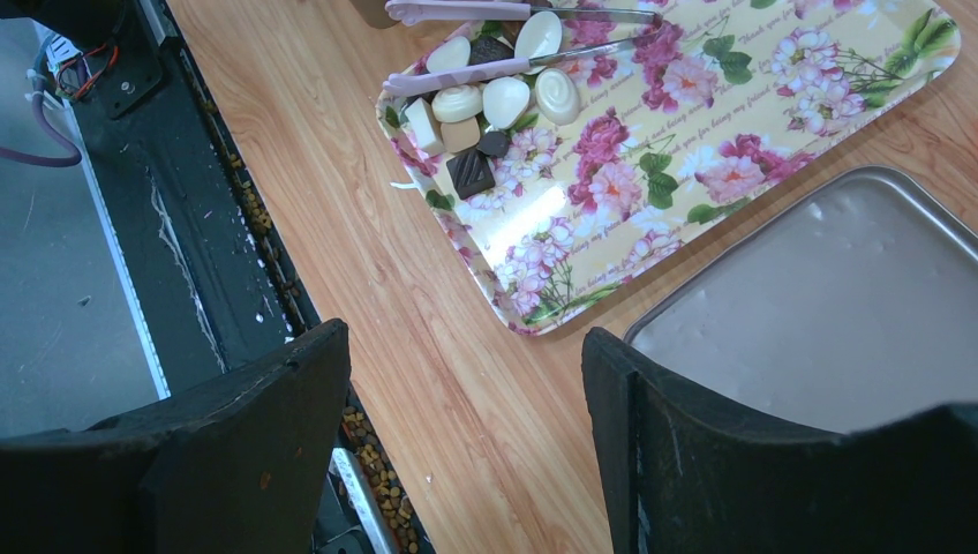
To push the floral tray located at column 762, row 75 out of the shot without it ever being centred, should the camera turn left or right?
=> left
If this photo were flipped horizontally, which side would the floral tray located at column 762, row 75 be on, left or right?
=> left
